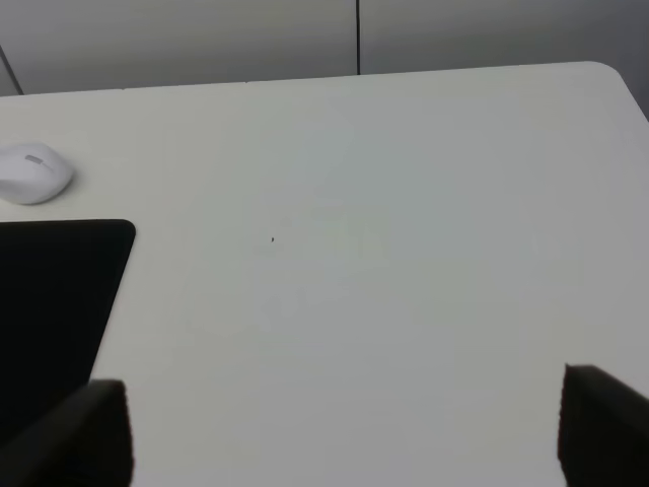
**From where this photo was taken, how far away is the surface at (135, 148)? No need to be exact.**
59 cm.

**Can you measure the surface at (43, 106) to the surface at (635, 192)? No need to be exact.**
57 cm.

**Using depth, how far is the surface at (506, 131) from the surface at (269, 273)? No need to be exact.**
27 cm.

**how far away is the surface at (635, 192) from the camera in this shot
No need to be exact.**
53 cm.

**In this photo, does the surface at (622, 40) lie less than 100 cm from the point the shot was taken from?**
Yes.

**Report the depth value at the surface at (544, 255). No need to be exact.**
49 cm.

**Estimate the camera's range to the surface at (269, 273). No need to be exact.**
49 cm.

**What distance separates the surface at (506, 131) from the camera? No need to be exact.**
59 cm.

